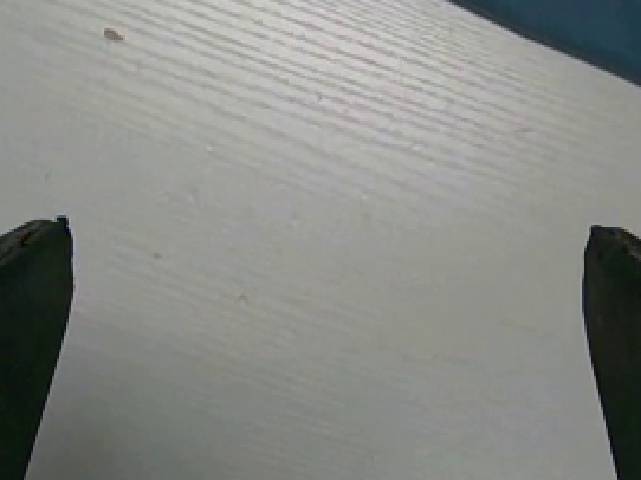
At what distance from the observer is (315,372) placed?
34.8 centimetres

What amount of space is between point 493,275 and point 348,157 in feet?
0.237

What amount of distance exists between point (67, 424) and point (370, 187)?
0.445 feet

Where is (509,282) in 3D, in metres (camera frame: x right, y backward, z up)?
(0.073, -0.359, -0.016)

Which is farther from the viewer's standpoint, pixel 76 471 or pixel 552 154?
pixel 552 154

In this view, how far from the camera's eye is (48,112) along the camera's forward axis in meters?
0.326

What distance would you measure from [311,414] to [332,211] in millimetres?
75

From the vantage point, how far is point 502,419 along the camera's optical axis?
0.361m

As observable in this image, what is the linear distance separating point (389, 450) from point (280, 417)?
43mm

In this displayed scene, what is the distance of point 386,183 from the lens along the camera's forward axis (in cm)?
34.8

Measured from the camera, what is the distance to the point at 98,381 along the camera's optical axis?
0.335 m

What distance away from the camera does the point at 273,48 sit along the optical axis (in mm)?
338

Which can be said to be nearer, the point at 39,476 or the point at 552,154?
the point at 39,476

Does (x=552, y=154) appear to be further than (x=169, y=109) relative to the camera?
Yes

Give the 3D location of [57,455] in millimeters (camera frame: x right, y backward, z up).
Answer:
(-91, -334, -74)

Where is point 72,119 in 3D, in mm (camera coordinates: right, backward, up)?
(-87, -328, 43)

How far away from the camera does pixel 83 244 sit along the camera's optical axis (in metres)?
0.331

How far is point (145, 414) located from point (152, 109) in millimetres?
108

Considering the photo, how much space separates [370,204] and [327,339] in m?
0.052

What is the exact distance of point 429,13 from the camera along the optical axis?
1.137ft

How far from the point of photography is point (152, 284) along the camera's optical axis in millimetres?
336
